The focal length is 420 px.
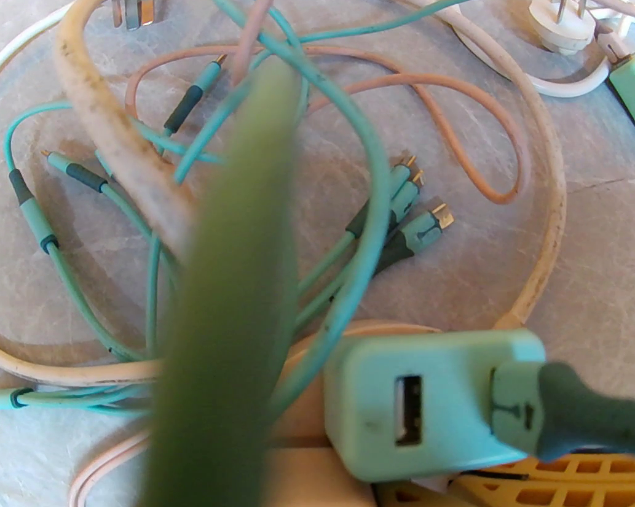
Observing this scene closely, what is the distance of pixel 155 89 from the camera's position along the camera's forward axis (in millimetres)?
153

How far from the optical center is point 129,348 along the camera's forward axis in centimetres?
13.3

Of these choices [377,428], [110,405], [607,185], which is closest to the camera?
[377,428]

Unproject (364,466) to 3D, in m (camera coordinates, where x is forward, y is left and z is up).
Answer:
(0.063, -0.008, -0.036)

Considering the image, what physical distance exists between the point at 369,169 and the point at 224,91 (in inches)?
2.60

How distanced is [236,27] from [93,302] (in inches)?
5.12

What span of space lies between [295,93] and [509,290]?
0.370 ft

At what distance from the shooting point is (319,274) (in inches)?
5.60

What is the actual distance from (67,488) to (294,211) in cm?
15.1

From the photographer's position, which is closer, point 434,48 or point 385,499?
point 385,499

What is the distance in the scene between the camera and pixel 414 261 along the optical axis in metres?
0.145

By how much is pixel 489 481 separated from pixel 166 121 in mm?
159

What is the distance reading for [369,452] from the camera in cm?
6.3

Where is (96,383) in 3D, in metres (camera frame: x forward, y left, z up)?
(0.123, 0.077, -0.044)

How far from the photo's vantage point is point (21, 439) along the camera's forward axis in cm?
13.0

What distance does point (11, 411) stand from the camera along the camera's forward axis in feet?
0.433

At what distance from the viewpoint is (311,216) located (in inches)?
5.77

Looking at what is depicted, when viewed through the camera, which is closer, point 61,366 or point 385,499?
point 385,499

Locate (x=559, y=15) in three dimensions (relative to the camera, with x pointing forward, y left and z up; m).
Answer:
(0.132, -0.108, 0.108)

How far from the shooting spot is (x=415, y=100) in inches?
6.09

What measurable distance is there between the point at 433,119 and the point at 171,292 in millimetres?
119

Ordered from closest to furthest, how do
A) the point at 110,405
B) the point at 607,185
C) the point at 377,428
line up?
the point at 377,428
the point at 110,405
the point at 607,185

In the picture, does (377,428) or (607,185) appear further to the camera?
(607,185)
